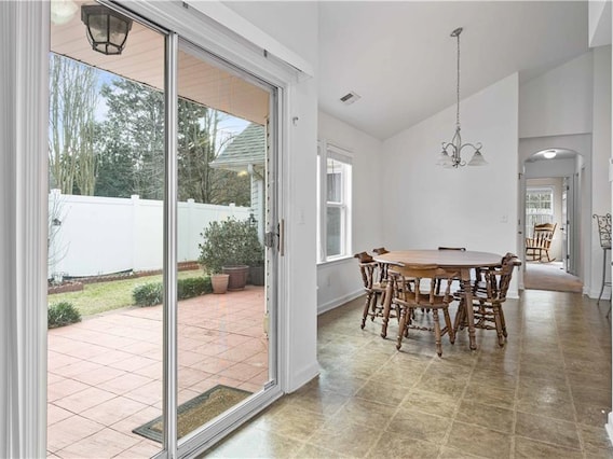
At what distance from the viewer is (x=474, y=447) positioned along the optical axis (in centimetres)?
205

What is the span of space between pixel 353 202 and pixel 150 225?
4241mm

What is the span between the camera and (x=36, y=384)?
48.8 inches

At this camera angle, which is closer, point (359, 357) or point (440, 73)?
point (359, 357)

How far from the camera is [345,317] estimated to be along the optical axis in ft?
15.6

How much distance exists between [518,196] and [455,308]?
8.12 ft

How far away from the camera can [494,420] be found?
232cm

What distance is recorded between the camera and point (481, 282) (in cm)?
487

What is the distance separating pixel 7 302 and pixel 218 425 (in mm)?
1365

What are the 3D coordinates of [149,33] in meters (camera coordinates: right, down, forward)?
(-0.71, -0.88, 1.81)

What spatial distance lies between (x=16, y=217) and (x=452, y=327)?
3889mm

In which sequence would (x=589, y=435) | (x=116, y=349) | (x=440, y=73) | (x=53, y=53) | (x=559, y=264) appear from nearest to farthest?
(x=53, y=53)
(x=116, y=349)
(x=589, y=435)
(x=440, y=73)
(x=559, y=264)

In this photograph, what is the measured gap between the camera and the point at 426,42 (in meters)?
4.28

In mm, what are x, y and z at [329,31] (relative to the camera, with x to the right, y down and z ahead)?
(204, -1746, 3549)

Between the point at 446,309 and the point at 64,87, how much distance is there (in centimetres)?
326

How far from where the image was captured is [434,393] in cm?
269

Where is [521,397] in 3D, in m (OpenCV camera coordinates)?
(1.41, 1.10, 2.64)

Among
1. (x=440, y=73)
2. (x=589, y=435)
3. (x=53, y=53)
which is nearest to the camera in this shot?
(x=53, y=53)

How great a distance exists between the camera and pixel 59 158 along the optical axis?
1467 mm

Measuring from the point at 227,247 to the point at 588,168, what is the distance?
6.50m

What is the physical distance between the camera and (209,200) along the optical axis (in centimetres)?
215

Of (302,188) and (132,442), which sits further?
(302,188)

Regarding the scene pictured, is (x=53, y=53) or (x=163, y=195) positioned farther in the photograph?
(x=163, y=195)
